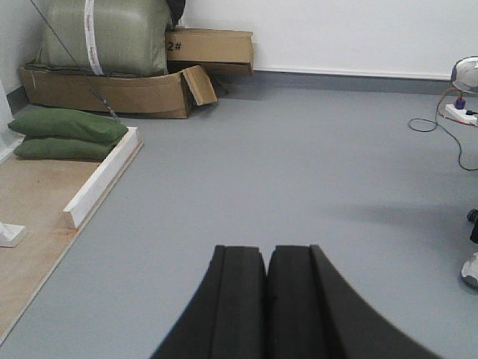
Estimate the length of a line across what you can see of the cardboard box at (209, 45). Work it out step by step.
Actual size ≈ 25.2 cm
Edge pixels: (208, 71), (210, 29)
Size in pixels = √((210 − 208)² + (71 − 29)²) = 42 px
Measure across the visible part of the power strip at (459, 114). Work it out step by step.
Actual size ≈ 18.0 cm
Edge pixels: (446, 109), (476, 121)
Size in pixels = √((476 − 446)² + (121 − 109)²) = 32 px
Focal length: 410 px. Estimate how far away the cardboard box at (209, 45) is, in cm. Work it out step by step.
Depth = focal length × actual size / size in pixels = 410 × 25.2 / 42 = 246.0 cm
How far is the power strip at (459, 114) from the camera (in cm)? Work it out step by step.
Depth = focal length × actual size / size in pixels = 410 × 18.0 / 32 = 230.6 cm
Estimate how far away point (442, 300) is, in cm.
127.7
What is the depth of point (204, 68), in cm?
246.1
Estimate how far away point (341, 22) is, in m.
2.512
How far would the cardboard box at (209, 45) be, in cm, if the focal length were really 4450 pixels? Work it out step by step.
Depth = focal length × actual size / size in pixels = 4450 × 25.2 / 42 = 2670.0 cm
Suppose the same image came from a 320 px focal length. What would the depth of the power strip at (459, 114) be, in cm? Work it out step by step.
Depth = focal length × actual size / size in pixels = 320 × 18.0 / 32 = 180.0 cm
